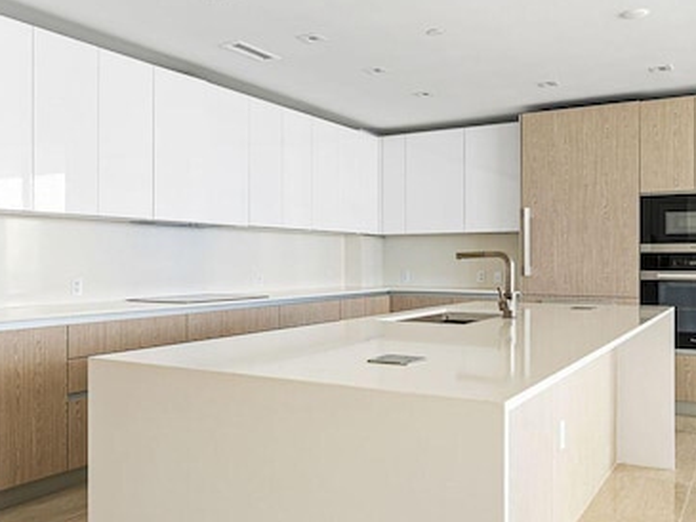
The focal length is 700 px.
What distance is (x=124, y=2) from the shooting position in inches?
130

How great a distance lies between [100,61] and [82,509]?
2.19 m

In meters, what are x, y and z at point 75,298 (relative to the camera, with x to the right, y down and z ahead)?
(-1.51, 0.21, 3.93)

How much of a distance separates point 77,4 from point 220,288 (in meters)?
2.18

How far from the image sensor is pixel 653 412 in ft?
11.9

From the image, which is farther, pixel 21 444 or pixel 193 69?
pixel 193 69

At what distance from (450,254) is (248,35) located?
3182 millimetres

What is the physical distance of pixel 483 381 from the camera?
1432 mm

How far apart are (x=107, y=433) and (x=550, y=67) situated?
357 cm

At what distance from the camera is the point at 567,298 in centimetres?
517

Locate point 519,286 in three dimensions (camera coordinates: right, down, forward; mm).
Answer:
(1357, 204, 5483)

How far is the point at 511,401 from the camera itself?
127cm

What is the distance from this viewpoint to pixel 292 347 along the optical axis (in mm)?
1964

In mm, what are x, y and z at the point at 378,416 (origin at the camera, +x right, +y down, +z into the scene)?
(61, 307, 1383)

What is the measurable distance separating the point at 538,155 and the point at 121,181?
10.2ft

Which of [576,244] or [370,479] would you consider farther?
[576,244]

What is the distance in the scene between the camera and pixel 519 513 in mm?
2256

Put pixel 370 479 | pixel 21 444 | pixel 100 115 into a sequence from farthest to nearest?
pixel 100 115 → pixel 21 444 → pixel 370 479

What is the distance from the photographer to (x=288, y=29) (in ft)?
12.0

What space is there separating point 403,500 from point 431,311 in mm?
1755

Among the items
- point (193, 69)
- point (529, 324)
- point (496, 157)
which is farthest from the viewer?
point (496, 157)

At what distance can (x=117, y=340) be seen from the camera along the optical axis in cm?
345
